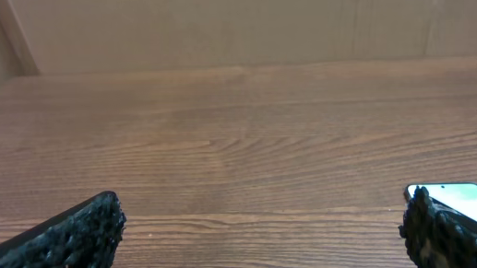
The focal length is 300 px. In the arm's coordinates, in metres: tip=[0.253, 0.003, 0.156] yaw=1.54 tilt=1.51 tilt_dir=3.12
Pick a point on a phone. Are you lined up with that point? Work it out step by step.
Phone: at (464, 197)
Spot straight below the gripper: below the picture
Offset right in the picture: about 0.185 m
Offset up in the picture: about 0.140 m
Picture right, in the arm's axes = (cos(yaw), sin(yaw)) = (cos(1.54), sin(1.54)) = (0.031, 1.000)
Picture up, in the arm's axes = (-sin(yaw), cos(yaw)) = (-1.000, 0.031)
Move = offset right * picture right + offset up * picture up = 0.185 * (0.031, 1.000) + 0.140 * (-1.000, 0.031) = (-0.134, 0.189) m
Goal = tip + move = (0.253, 0.003) + (-0.134, 0.189) = (0.119, 0.192) m
Distance to move = sqrt((-0.134)^2 + 0.189^2) = 0.232 m
Lined up (within 0.02 m)? 0.232 >= 0.02, so no
